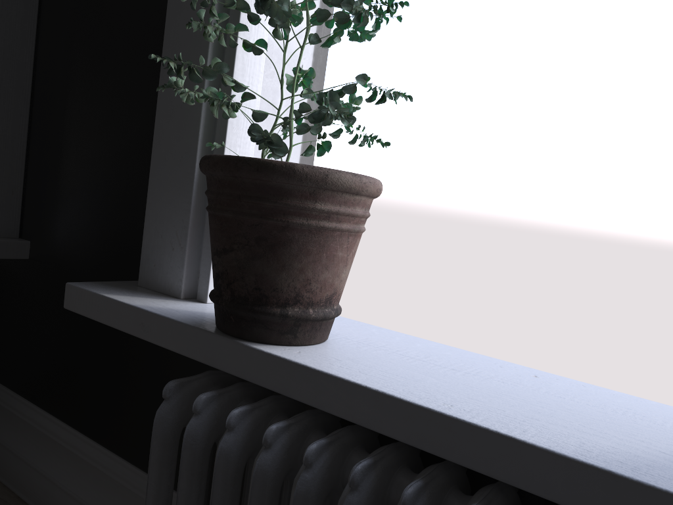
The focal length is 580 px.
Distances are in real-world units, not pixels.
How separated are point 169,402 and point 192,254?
44 cm

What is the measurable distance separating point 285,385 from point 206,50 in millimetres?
838

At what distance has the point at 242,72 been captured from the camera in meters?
1.40

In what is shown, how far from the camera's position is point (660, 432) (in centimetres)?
91

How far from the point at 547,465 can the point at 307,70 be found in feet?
2.92

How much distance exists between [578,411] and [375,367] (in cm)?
34

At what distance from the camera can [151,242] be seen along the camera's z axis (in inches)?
59.4

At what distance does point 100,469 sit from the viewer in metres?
1.85

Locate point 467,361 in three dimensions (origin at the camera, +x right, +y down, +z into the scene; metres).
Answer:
(0.27, 0.20, 1.20)

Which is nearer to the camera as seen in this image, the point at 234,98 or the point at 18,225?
the point at 234,98

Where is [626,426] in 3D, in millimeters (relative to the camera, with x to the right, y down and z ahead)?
(455, 254, 913)

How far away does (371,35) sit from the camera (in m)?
1.26

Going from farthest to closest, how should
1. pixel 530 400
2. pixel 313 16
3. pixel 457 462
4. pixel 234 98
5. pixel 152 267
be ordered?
1. pixel 152 267
2. pixel 234 98
3. pixel 313 16
4. pixel 530 400
5. pixel 457 462

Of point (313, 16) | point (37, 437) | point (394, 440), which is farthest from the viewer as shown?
point (37, 437)

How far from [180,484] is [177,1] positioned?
1132 millimetres

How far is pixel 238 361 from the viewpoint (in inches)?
43.4

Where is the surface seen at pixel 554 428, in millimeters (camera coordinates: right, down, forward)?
(320, 241, 855)

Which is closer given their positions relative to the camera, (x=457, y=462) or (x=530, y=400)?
(x=457, y=462)

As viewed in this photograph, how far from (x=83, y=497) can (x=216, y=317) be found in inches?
45.0

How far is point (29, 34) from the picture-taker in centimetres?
210

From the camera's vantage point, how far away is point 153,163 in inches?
59.3

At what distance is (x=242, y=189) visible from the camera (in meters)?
1.05

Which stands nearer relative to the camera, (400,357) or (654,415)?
(654,415)
